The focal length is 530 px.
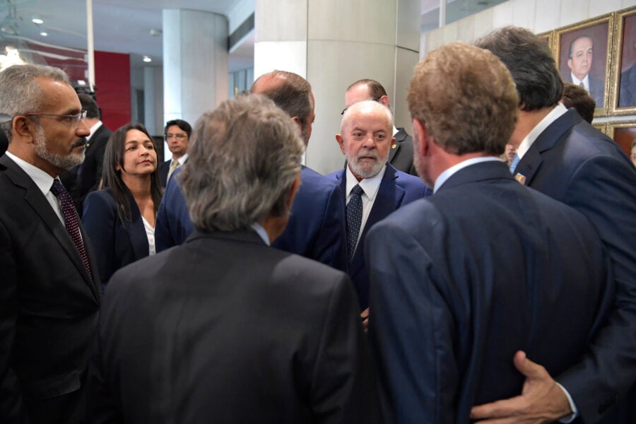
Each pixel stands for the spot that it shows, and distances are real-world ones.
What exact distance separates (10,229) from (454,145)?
1431mm

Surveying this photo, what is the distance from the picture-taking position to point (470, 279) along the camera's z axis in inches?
46.9

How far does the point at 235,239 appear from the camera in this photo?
1138 millimetres

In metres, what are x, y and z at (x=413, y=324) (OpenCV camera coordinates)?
(0.21, 0.25, 1.18)

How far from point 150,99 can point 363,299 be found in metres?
17.6

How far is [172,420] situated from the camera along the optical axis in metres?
1.09

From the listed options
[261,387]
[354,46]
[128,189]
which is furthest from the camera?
[354,46]

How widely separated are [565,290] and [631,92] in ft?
12.4

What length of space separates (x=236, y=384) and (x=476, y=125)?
2.59 ft

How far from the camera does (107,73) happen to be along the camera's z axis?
45.6 ft

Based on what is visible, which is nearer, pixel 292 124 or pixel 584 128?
pixel 292 124

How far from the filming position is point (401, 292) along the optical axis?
3.90 feet

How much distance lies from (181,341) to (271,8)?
14.3ft

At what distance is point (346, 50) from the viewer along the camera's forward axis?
4.88 meters

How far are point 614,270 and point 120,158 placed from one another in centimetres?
291

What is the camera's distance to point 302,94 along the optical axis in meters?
1.96

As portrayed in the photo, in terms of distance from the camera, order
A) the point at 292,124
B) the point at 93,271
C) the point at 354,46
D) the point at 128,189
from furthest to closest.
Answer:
the point at 354,46, the point at 128,189, the point at 93,271, the point at 292,124

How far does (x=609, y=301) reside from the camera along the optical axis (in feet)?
4.64

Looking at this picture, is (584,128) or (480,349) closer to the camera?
(480,349)

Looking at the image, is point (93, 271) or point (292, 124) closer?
point (292, 124)

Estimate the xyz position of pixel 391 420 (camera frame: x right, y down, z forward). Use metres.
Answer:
(0.17, 0.48, 1.23)

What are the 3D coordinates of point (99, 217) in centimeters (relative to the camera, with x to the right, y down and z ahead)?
(-125, 3, 304)

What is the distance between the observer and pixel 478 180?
127 cm
